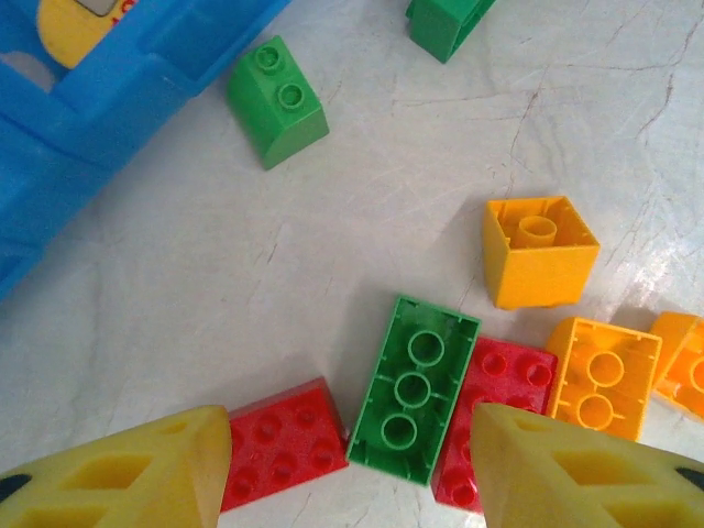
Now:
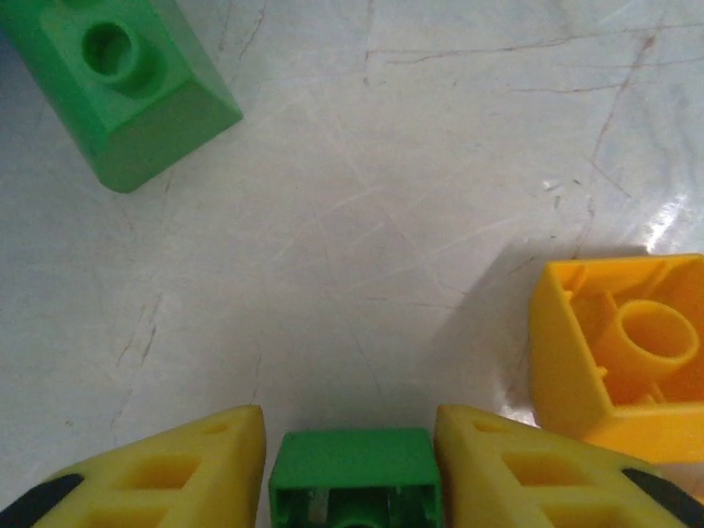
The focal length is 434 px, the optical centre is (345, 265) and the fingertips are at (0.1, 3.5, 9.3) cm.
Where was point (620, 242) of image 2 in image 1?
[527, 194]
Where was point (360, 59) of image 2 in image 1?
[389, 104]
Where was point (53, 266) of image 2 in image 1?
[222, 210]
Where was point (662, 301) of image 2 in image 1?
[543, 216]
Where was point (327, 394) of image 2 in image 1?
[371, 281]
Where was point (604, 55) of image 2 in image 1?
[513, 102]
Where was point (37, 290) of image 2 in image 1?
[213, 223]
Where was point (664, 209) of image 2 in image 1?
[549, 177]
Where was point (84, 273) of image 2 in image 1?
[239, 214]
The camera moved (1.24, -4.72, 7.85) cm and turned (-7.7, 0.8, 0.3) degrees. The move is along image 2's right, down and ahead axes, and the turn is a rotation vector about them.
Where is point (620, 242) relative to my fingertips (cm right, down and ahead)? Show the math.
In image 1: (527, 194)
Lens distortion: small
Without the rotation = (527, 194) rotated by (7.7, -0.8, -0.3) degrees = (525, 132)
Shift in y = 132 - 242 = -110 px
Pixels from centre = 132 - 265 = -133 px
Depth = (focal length × move down - pixels from centre × move ahead) / shift = (434 × (-4.72) - (-133) × 7.85) / (-110) = (-2048.48 - (-1044.05)) / (-110) = -1004.43 / (-110) = 9.1 cm
Right of the camera = (x - centre x) × depth / focal length = (620 - 345) × 9.1 / 434 = 5.8 cm
Down from the camera = (y - centre y) × depth / focal length = (242 - 265) × 9.1 / 434 = -0.5 cm
From the fingertips = (right, down, depth) - fingertips = (5.8, -0.5, 9.1) - (0.1, 3.5, 9.3) = (5.7, -4.0, -0.2) cm
If I closed now, would that point be between the fingertips? no
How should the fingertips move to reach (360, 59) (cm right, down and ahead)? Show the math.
In image 1: (389, 104)
Lens distortion: small
Without the rotation = (389, 104) rotated by (7.7, -0.8, -0.3) degrees = (384, 34)
Shift in y = 34 - 59 = -25 px
Pixels from centre = 34 - 265 = -231 px
Depth = (focal length × move down - pixels from centre × move ahead) / shift = (434 × (-4.72) - (-231) × 7.85) / (-25) = (-2048.48 - (-1813.35)) / (-25) = -235.13 / (-25) = 9.4 cm
Right of the camera = (x - centre x) × depth / focal length = (360 - 345) × 9.4 / 434 = 0.3 cm
Down from the camera = (y - centre y) × depth / focal length = (59 - 265) × 9.4 / 434 = -4.5 cm
From the fingertips = (right, down, depth) - fingertips = (0.3, -4.5, 9.4) - (0.1, 3.5, 9.3) = (0.2, -8.0, 0.1) cm
If I closed now, would that point be between the fingertips? no
